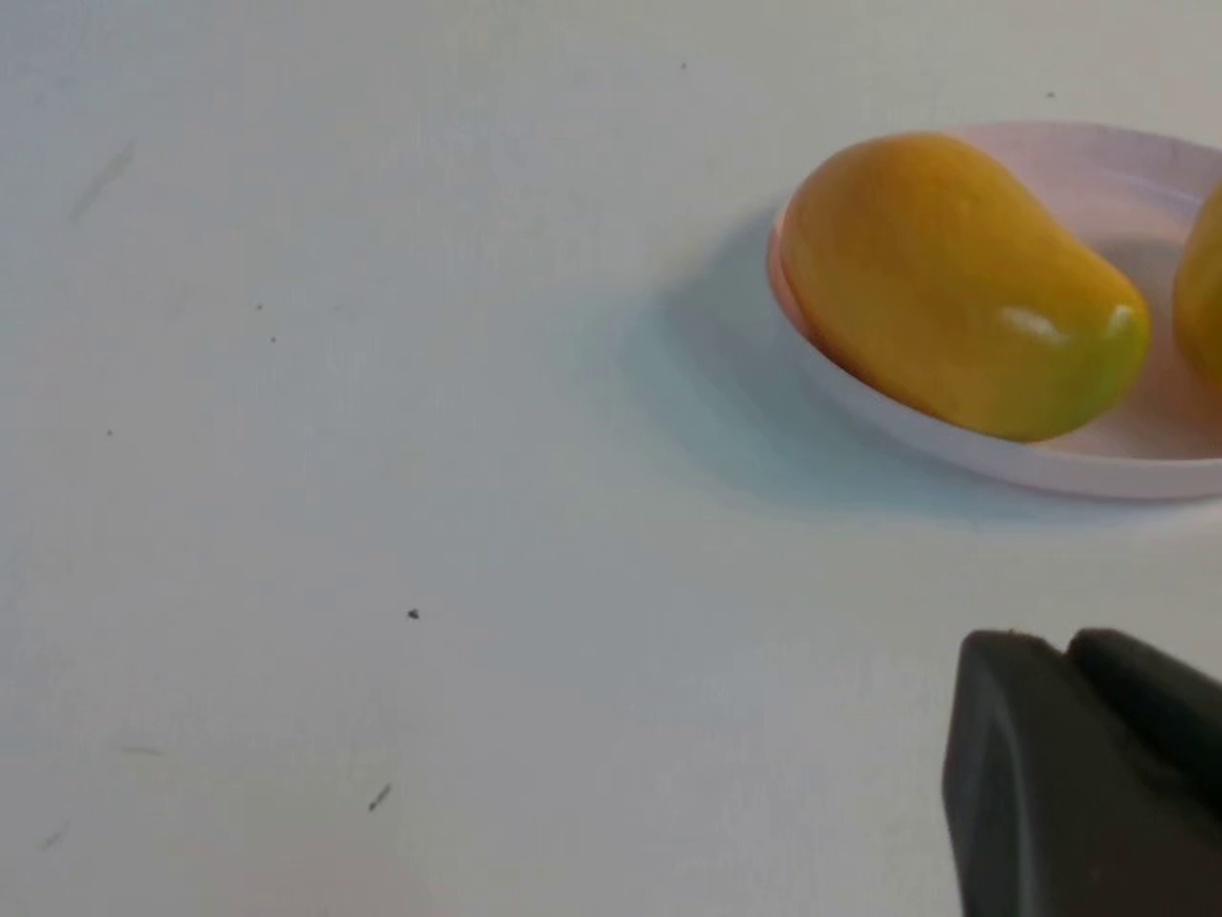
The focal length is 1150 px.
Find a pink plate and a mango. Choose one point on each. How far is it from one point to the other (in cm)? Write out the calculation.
Pink plate: pixel (1127, 190), depth ≈ 40.3 cm
Mango: pixel (936, 277), depth ≈ 28.6 cm
Offset across the image ≈ 11.1 cm
Depth offset = 40.3 - 28.6 = 11.7 cm
Straight-line distance = sqrt(offset across the image^2 + depth offset^2) = sqrt(11.1^2 + 11.7^2) = 16.1 cm
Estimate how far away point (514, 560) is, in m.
0.298
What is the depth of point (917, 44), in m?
0.504
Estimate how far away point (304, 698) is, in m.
0.270
